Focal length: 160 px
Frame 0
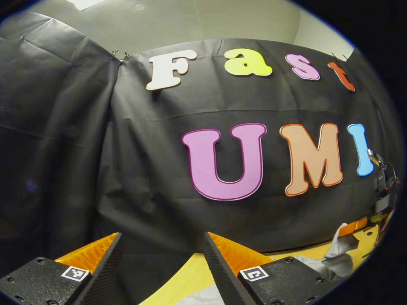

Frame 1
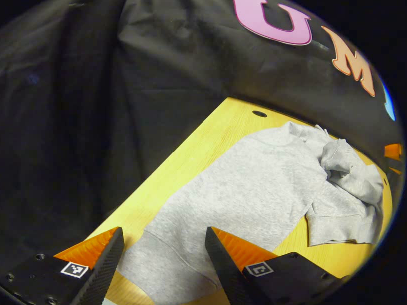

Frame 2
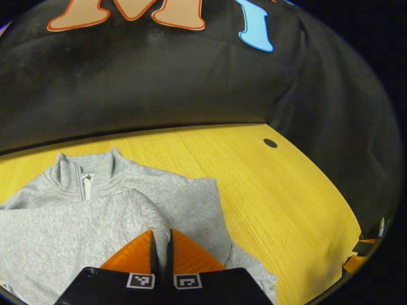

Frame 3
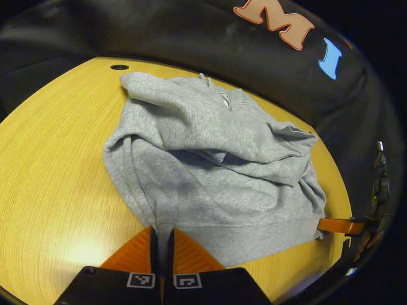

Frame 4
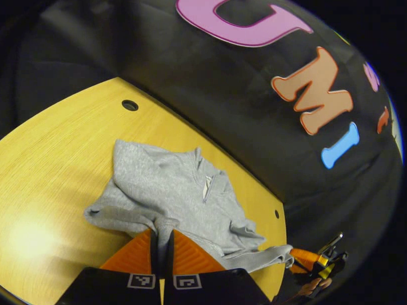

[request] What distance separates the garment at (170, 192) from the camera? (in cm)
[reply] 30
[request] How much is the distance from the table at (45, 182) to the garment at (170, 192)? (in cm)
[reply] 24
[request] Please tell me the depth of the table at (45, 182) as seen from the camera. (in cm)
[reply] 16
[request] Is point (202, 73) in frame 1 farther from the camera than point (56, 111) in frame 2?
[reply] Yep
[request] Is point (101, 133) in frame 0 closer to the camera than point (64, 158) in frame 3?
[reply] Nope
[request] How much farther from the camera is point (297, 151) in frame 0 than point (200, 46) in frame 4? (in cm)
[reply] 26
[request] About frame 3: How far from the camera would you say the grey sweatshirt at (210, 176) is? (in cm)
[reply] 20
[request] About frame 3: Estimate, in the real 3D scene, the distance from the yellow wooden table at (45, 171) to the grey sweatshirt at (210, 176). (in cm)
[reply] 20
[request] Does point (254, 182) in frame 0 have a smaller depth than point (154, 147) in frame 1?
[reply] Yep
